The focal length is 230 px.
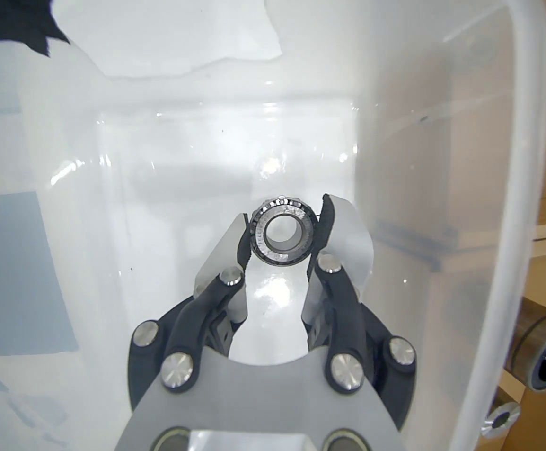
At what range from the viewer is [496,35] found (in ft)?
0.192

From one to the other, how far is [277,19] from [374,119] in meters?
0.086

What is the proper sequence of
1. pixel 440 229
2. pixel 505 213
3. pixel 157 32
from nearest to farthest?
pixel 505 213 < pixel 440 229 < pixel 157 32

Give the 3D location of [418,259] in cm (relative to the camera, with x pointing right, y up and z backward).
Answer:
(7.0, -1.6, -10.9)

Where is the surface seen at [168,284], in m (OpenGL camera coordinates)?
(-0.075, -0.041, -0.162)

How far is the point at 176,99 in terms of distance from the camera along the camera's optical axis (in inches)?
5.33

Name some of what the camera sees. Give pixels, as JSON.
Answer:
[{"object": "silver roller-bearing ring", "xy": [284, 255]}]

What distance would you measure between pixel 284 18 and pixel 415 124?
0.344 feet

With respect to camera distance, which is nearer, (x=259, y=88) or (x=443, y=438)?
(x=443, y=438)

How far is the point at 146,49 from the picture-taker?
0.418 ft

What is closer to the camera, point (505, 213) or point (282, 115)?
point (505, 213)

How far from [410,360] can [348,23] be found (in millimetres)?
180

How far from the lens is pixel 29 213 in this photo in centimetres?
14.2

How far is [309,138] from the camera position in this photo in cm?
14.7

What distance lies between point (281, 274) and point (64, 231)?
0.497 feet

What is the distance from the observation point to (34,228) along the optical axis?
0.475 feet

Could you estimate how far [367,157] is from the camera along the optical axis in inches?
5.68

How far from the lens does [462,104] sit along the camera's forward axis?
0.076 meters
